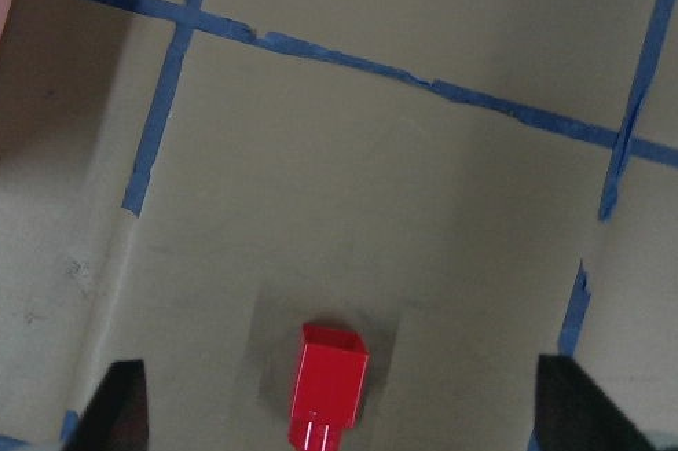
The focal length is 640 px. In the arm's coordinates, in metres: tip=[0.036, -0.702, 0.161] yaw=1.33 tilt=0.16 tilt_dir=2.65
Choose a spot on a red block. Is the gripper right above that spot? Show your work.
Red block: at (334, 355)
Where the gripper would land: (303, 269)
Gap right in the image ≈ 0.012 m
Gap up in the image ≈ -0.036 m
Image right, in the arm's axes = (cos(yaw), sin(yaw)) = (cos(1.33), sin(1.33)) = (0.238, 0.971)
Image up, in the arm's axes = (-sin(yaw), cos(yaw)) = (-0.971, 0.238)
Move = gap right · image right + gap up · image up = 0.012 · (0.238, 0.971) + (-0.036) · (-0.971, 0.238) = (0.038, 0.003) m
Goal = tip + move = (0.036, -0.702) + (0.038, 0.003) = (0.074, -0.699) m
Length of the move = √(0.038² + 0.003²) = 0.038 m
Lined up (within 0.02 m)? 0.038 ≥ 0.02, so no
